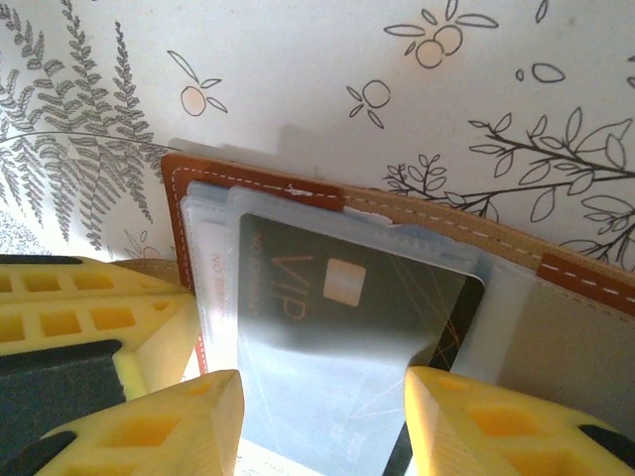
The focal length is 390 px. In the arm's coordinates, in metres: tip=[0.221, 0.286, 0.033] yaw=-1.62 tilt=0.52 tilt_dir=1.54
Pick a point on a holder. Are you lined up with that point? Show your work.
Holder: at (249, 180)
Spot straight below the gripper: (342, 361)
Gap right in the picture ≈ -0.031 m
Gap up in the picture ≈ 0.043 m
Picture right, in the arm's axes = (cos(yaw), sin(yaw)) = (cos(-1.62), sin(-1.62)) = (-0.049, -0.999)
Picture up, in the arm's axes = (-sin(yaw), cos(yaw)) = (0.999, -0.049)
Move = gap right · picture right + gap up · picture up = -0.031 · (-0.049, -0.999) + 0.043 · (0.999, -0.049) = (0.044, 0.029) m
Target = tip + move = (0.221, 0.286) + (0.044, 0.029) = (0.265, 0.315) m
Length of the move = √(0.044² + 0.029²) = 0.053 m
Lined up (within 0.02 m)? 0.053 ≥ 0.02, so no
